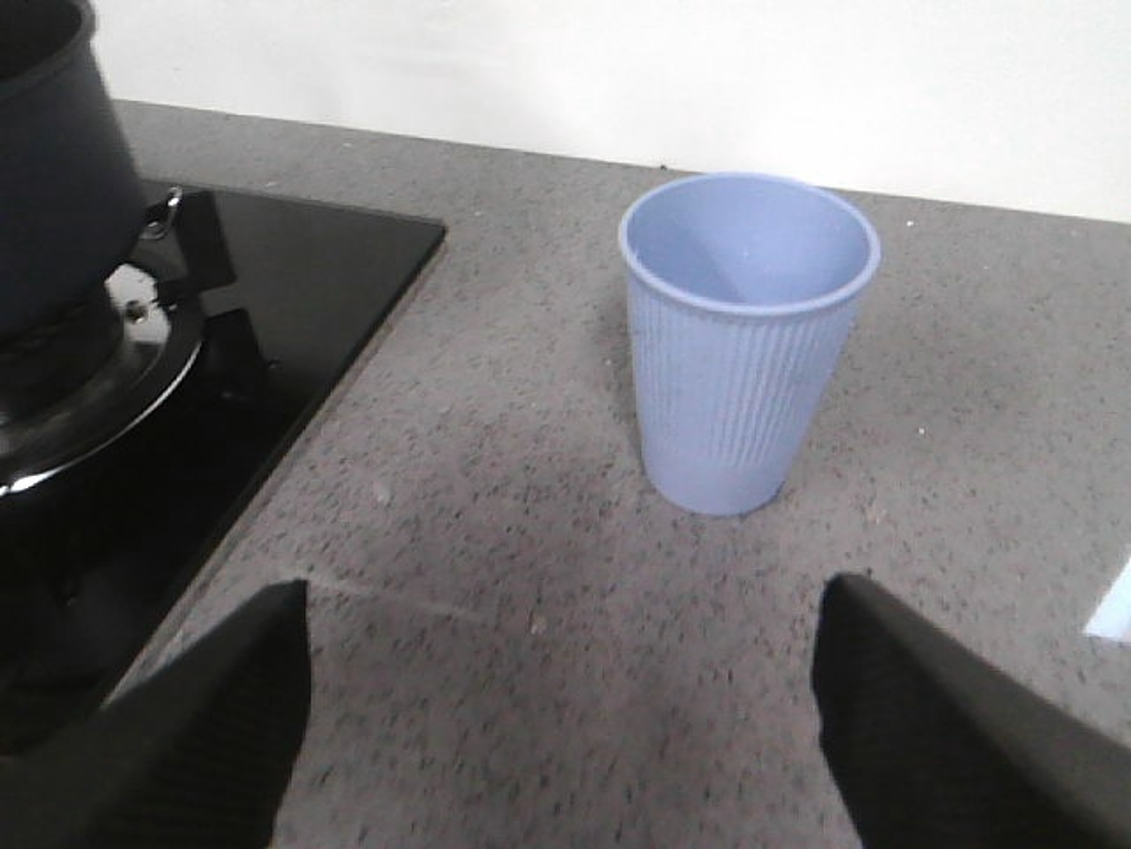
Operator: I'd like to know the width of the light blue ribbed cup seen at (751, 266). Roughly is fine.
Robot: The physical width of the light blue ribbed cup seen at (751, 266) comes out to 3 inches.
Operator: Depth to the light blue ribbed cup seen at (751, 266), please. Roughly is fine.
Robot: The z-distance from the camera to the light blue ribbed cup seen at (751, 266) is 12 inches.
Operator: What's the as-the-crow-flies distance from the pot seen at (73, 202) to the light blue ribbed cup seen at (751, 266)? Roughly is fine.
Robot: The pot seen at (73, 202) and the light blue ribbed cup seen at (751, 266) are 10 inches apart.
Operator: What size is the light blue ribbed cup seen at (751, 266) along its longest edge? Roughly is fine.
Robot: Measured along its longest side, the light blue ribbed cup seen at (751, 266) is about 5 inches.
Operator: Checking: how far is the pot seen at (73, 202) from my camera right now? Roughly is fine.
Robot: From the lens, the pot seen at (73, 202) is about 12 inches away.
